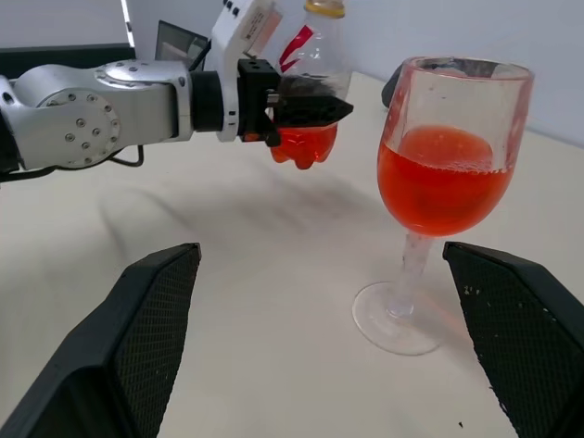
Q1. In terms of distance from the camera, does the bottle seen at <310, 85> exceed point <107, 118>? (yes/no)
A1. Yes.

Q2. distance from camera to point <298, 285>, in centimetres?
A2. 30.1 cm.

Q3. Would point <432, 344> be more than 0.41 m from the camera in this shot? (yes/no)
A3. No.

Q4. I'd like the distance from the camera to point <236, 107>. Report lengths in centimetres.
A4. 28.9 cm.

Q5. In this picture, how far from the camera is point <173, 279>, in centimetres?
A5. 8.2 cm.

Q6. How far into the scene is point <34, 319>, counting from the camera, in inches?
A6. 10.4 in.

